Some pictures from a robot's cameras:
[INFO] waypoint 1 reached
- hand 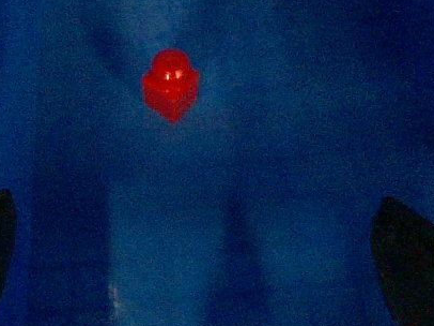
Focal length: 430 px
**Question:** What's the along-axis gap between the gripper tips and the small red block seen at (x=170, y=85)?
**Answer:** Roughly 19.2 centimeters

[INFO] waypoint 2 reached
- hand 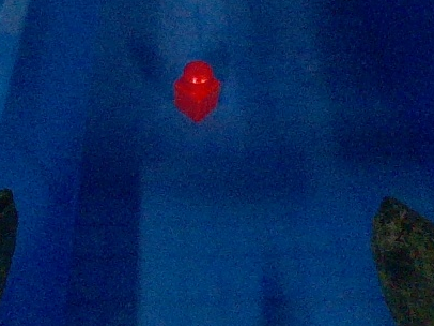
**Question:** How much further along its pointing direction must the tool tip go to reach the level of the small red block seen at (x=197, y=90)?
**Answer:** Roughly 26.6 centimeters

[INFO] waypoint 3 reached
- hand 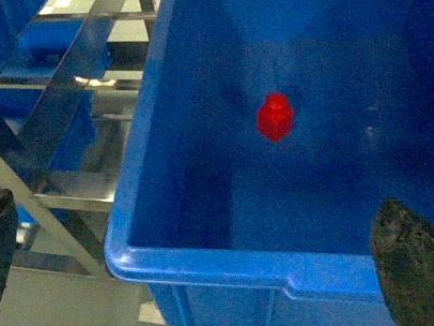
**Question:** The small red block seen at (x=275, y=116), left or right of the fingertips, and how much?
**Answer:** 12.9 centimeters to the right

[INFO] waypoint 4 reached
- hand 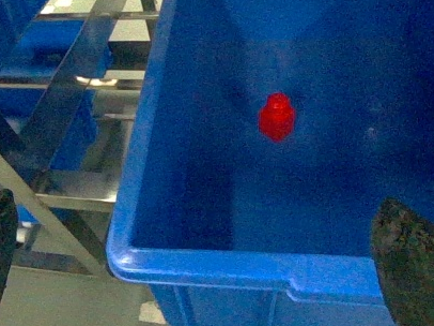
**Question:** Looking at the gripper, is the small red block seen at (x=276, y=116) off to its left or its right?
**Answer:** Right

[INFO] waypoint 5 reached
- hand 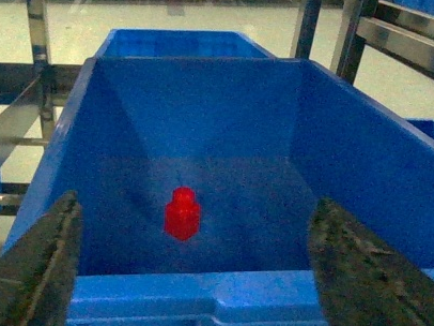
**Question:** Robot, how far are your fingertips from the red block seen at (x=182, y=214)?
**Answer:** Roughly 41.0 centimeters

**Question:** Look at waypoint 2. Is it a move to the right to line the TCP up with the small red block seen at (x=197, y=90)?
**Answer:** Yes

